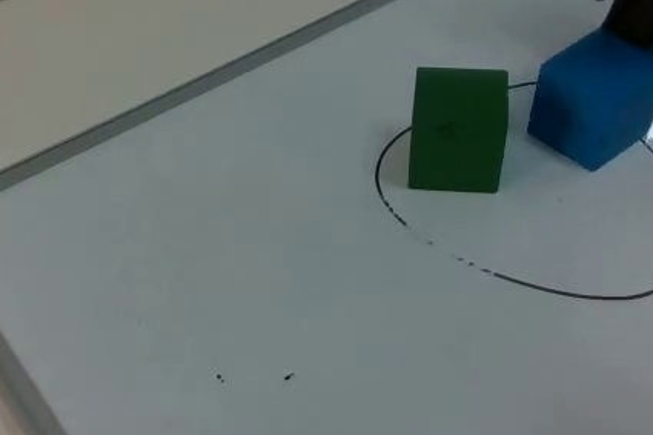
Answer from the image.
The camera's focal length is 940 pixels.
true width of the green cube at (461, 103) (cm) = 5
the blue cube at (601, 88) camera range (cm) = 51
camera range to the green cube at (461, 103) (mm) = 504
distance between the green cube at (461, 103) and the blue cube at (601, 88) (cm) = 7
